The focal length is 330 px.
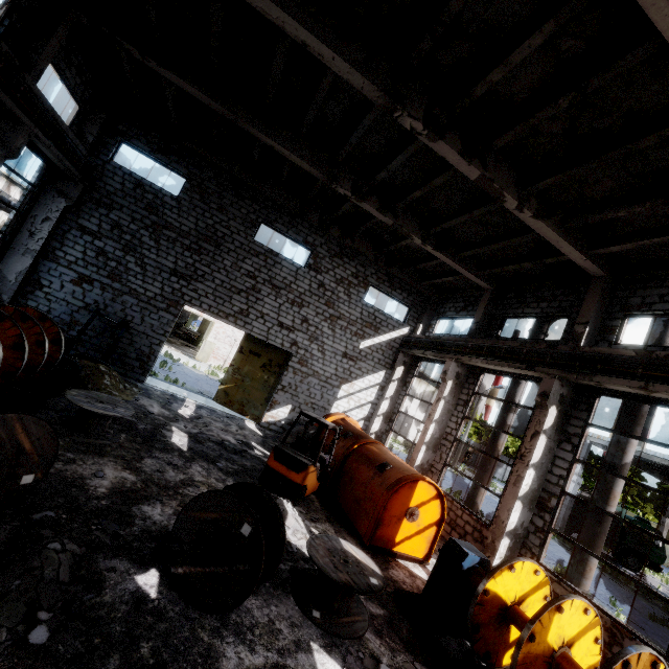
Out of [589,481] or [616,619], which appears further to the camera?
[589,481]

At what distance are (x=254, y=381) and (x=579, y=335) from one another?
1364 cm

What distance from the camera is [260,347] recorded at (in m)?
17.3

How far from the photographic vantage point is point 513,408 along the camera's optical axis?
13.2 meters

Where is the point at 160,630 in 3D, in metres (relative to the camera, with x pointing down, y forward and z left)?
(3.64, 4.11, 2.14)

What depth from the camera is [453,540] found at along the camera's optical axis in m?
7.45

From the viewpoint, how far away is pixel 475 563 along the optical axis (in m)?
7.06

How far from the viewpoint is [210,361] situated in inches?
1305

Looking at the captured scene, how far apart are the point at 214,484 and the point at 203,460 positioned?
1.32m

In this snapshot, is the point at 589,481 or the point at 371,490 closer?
the point at 371,490

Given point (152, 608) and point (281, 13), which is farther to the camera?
point (281, 13)

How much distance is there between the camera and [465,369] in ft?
47.6

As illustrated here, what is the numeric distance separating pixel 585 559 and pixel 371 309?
1263 centimetres

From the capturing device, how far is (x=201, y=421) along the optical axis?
520 inches

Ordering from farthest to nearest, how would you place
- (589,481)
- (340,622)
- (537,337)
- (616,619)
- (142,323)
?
(589,481) → (142,323) → (537,337) → (616,619) → (340,622)

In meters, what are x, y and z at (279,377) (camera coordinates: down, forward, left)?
(2.19, 16.88, 2.77)

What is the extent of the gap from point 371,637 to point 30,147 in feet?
54.9

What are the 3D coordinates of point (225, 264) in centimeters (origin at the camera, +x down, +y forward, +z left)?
(-322, 1551, 506)

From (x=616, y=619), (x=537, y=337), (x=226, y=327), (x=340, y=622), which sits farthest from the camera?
(x=226, y=327)

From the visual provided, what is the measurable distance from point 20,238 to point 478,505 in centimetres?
2014

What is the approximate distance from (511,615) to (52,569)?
7228mm

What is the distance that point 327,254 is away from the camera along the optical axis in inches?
675

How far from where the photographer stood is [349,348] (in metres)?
17.7
